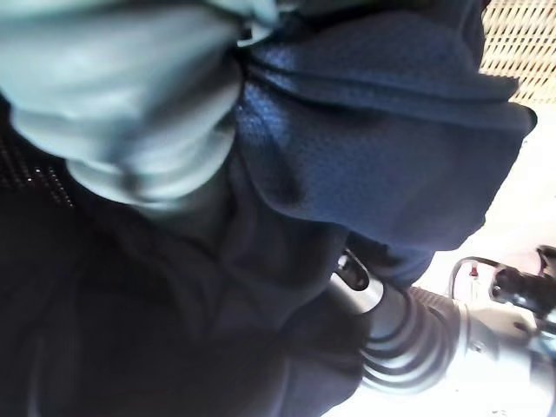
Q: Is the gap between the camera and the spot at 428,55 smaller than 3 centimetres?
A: no
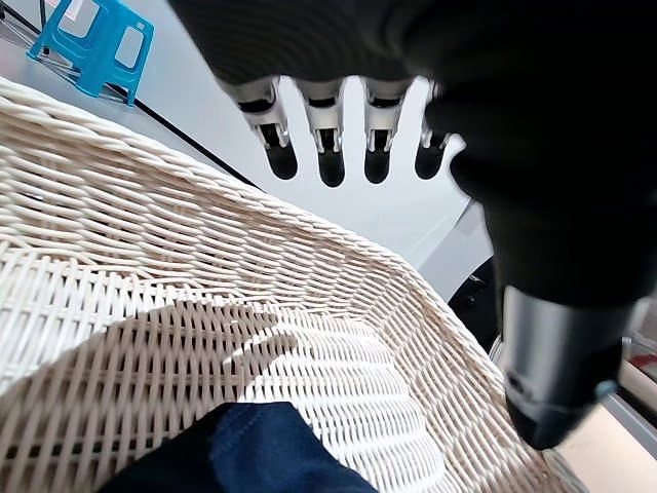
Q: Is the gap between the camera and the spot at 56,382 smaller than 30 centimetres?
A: yes
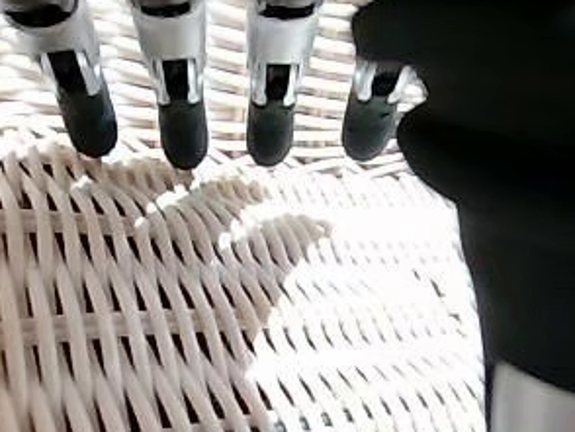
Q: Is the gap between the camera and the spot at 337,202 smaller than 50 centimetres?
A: yes
